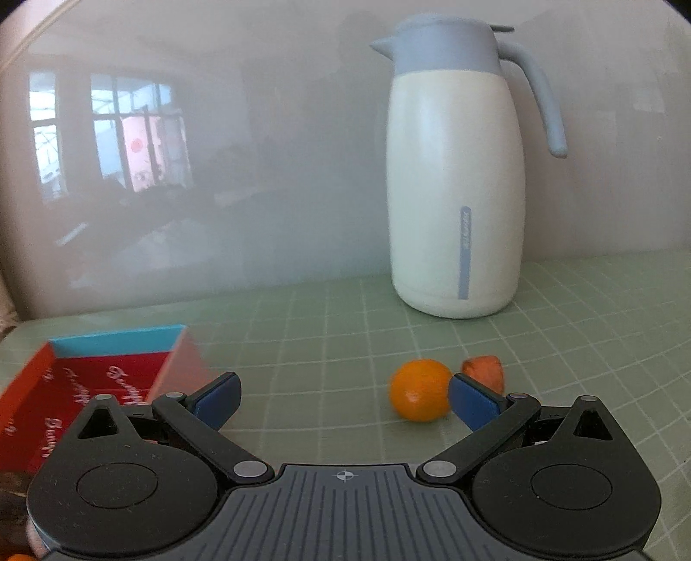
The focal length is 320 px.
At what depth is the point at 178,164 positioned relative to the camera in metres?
0.328

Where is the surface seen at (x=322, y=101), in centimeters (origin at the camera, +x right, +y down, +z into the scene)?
(-2.4, -21.2, 29.9)

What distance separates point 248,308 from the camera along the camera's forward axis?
34.0 cm

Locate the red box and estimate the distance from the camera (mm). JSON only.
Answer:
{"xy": [87, 380], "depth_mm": 217}

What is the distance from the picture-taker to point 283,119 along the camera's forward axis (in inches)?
12.13

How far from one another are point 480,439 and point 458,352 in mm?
173

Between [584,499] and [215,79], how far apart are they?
0.425 meters

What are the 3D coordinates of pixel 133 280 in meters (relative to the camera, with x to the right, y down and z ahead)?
(-0.305, -0.027, 0.395)

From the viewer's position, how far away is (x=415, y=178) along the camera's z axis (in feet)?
0.767

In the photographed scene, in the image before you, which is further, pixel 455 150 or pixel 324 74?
pixel 324 74

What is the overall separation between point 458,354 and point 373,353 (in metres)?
0.066

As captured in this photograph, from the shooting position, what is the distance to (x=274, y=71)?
282 millimetres

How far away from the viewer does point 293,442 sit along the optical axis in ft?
0.588

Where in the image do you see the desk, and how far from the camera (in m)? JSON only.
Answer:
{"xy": [346, 328], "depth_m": 0.284}

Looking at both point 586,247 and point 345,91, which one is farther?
point 586,247

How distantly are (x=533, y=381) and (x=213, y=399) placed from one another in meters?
0.200

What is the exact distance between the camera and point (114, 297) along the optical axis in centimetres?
40.7

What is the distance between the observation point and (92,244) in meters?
0.370

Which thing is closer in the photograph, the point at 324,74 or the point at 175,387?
the point at 175,387

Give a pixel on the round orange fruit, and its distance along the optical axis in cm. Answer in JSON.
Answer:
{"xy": [418, 395], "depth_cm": 16.9}
